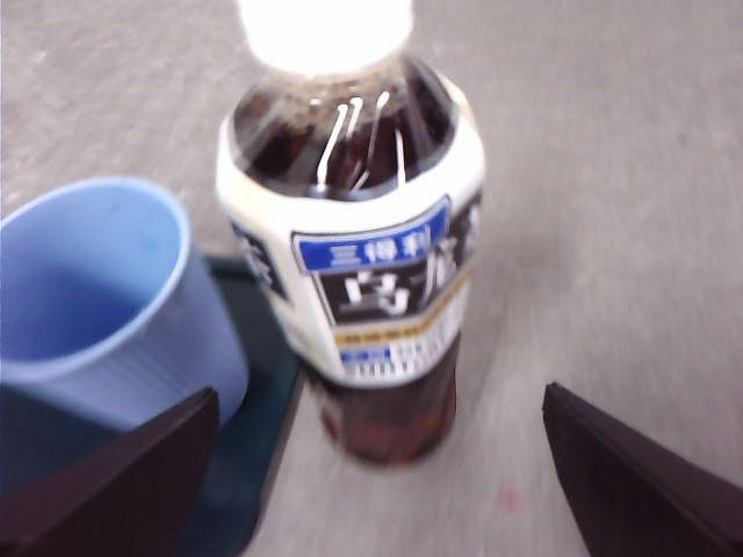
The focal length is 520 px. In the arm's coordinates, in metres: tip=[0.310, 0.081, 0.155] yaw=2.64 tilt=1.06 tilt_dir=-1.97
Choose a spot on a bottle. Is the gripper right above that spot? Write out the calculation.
Bottle: pixel (352, 161)
Where the gripper would land: (428, 537)
Gap right in the image: about 0.001 m
Gap up in the image: about 0.026 m
Image right, in the arm's axes = (cos(yaw), sin(yaw)) = (cos(2.64), sin(2.64)) = (-0.877, 0.481)
Image up, in the arm's axes = (-sin(yaw), cos(yaw)) = (-0.481, -0.877)
Move = gap right * image right + gap up * image up = 0.001 * (-0.877, 0.481) + 0.026 * (-0.481, -0.877) = (-0.013, -0.022) m
Goal = tip + move = (0.310, 0.081) + (-0.013, -0.022) = (0.297, 0.059) m
Distance to move = sqrt((-0.013)^2 + (-0.022)^2) = 0.026 m
Lined up (within 0.02 m)? 0.026 >= 0.02, so no
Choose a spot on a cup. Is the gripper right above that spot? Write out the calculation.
Cup: pixel (101, 273)
Where the gripper would land: (428, 537)
Gap right in the image: about -0.131 m
Gap up in the image: about 0.089 m
Image right, in the arm's axes = (cos(yaw), sin(yaw)) = (cos(2.64), sin(2.64)) = (-0.877, 0.481)
Image up, in the arm's axes = (-sin(yaw), cos(yaw)) = (-0.481, -0.877)
Move = gap right * image right + gap up * image up = -0.131 * (-0.877, 0.481) + 0.089 * (-0.481, -0.877) = (0.072, -0.141) m
Goal = tip + move = (0.310, 0.081) + (0.072, -0.141) = (0.382, -0.060) m
Distance to move = sqrt(0.072^2 + (-0.141)^2) = 0.158 m
Lined up (within 0.02 m)? 0.158 >= 0.02, so no
